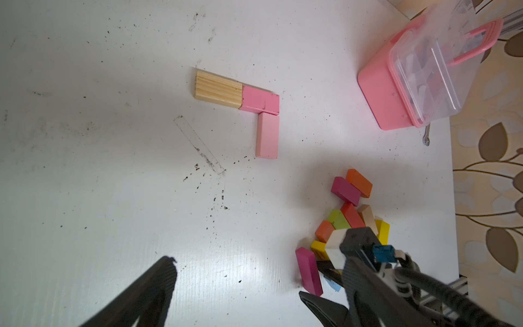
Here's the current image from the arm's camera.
### Which ways, and how much each, should the gripper shift so its fingertips land on the pale pink block at pixel (267, 136)?
0.4 inches to the right; 0.1 inches up; 7.3 inches forward.

### Which gripper-frame move puts the fingers right at the plain wood block at pixel (218, 90)?
(A) 2.1 inches to the left; 2.4 inches up; 7.3 inches forward (B) 2.1 inches to the right; 2.4 inches down; 7.3 inches forward (C) 2.1 inches to the left; 2.4 inches down; 7.3 inches forward (D) 2.1 inches to the right; 2.4 inches up; 7.3 inches forward
A

### Is the gripper more to the left than the magenta block at pixel (344, 188) is?
(A) Yes (B) No
A

### Depth to the magenta block at pixel (344, 188), please.
(A) 12.8 inches (B) 7.3 inches
A

